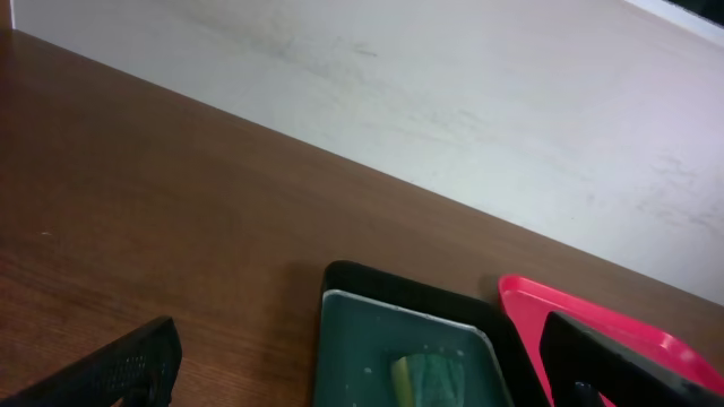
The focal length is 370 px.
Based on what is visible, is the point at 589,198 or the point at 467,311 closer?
the point at 467,311

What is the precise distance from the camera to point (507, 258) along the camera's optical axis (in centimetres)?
54.6

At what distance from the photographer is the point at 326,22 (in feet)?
1.74

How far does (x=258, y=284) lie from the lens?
1.068 ft

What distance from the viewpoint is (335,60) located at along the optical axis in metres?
0.56

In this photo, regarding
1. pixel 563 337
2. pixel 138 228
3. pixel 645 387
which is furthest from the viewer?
pixel 138 228

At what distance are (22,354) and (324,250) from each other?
0.810 feet

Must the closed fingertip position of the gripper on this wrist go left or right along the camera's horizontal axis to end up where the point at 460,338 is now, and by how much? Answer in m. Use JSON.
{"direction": "right", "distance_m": 0.096}

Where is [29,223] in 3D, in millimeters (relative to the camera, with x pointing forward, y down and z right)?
(288, 15, -263)

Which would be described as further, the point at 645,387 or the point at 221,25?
the point at 221,25

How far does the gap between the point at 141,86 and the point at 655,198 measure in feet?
2.82

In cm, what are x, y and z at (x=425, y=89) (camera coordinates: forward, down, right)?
(56.9, -17.7, 9.8)

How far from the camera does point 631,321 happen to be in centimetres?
48.8

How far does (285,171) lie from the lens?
51.0cm

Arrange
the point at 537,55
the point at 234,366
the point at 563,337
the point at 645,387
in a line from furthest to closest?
the point at 537,55 > the point at 234,366 > the point at 563,337 > the point at 645,387

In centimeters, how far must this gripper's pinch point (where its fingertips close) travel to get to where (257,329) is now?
21.8

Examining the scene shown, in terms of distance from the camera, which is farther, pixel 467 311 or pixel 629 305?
pixel 629 305

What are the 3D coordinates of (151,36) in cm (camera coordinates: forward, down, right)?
(55.6, -25.6, -32.4)

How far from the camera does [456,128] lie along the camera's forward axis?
595 mm

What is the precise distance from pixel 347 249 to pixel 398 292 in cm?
9.1

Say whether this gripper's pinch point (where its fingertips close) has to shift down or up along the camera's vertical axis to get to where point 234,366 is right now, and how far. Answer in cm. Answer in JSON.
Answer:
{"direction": "down", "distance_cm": 8.0}

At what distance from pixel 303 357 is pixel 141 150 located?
0.31 meters

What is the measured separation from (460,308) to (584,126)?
40.4 centimetres

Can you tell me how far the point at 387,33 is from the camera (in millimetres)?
534

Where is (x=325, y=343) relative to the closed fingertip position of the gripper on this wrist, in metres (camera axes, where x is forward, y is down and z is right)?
(0.197, 0.077, -0.029)

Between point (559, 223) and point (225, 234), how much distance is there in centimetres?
57.5

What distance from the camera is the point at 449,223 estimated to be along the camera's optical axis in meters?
0.57
